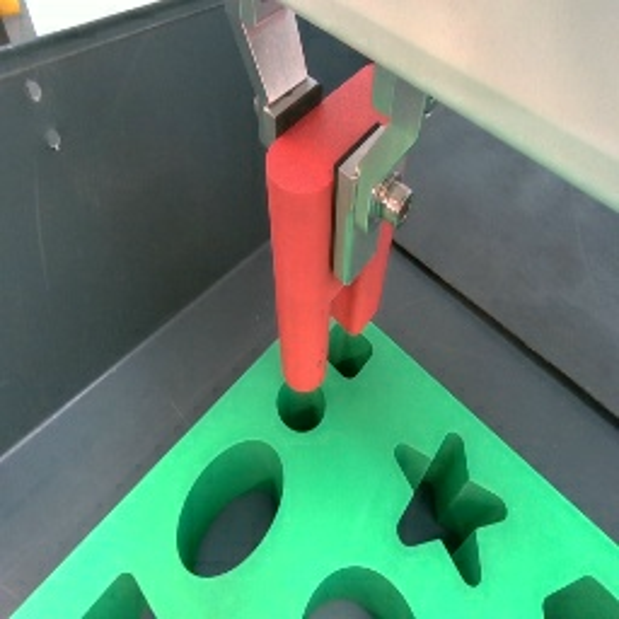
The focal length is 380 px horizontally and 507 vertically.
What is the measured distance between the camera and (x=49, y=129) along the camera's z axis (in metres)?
0.201

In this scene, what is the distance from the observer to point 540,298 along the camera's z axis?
0.289m

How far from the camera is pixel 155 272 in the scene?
271 millimetres

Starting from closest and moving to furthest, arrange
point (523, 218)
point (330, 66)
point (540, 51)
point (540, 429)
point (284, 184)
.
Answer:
point (540, 51), point (284, 184), point (540, 429), point (523, 218), point (330, 66)

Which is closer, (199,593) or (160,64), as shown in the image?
(199,593)

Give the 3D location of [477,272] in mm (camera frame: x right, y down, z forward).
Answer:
(145, -23, 311)

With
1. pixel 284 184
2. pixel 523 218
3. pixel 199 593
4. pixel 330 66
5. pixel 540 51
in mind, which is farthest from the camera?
pixel 330 66

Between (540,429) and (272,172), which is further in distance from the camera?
(540,429)

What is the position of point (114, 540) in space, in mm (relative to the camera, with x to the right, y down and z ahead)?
(-83, 77, 165)

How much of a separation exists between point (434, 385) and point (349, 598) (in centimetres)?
9.8

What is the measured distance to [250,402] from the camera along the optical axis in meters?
0.205

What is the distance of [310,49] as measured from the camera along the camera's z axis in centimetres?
30.7

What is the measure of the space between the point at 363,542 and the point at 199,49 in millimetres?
240

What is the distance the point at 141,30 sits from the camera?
218 mm

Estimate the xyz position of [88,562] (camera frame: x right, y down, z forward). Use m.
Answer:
(-0.092, 0.082, 0.160)

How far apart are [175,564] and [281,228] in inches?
4.76

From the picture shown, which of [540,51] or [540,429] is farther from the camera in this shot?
[540,429]

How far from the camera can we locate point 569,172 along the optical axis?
0.213ft

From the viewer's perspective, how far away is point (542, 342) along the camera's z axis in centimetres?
28.7

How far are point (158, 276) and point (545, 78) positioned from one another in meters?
0.257

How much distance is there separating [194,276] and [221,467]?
0.136m

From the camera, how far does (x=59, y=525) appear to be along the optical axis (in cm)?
21.3

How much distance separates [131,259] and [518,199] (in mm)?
293
